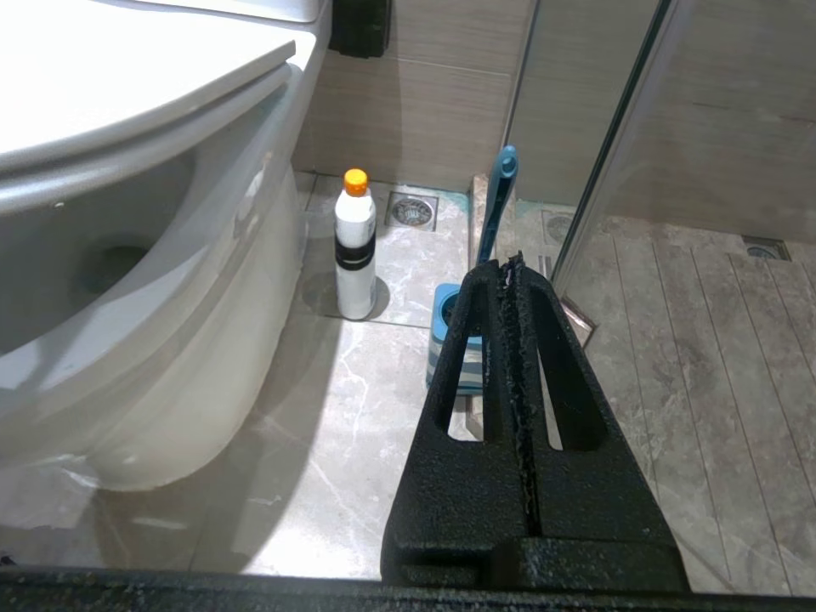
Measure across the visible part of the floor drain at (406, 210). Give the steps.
True span ≈ 9.8 cm
Endpoints: (388, 208), (435, 214)
Span in the image = √((435 - 388)² + (214 - 208)²) = 47 px
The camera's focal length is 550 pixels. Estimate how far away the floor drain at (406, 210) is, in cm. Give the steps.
Depth = focal length × true span / span in the image = 550 × 9.8 / 47 = 114.7 cm
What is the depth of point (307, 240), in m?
1.02
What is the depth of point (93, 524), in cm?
68.0
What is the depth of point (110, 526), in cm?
68.1
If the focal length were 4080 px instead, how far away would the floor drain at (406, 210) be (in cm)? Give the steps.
Depth = focal length × true span / span in the image = 4080 × 9.8 / 47 = 850.7 cm
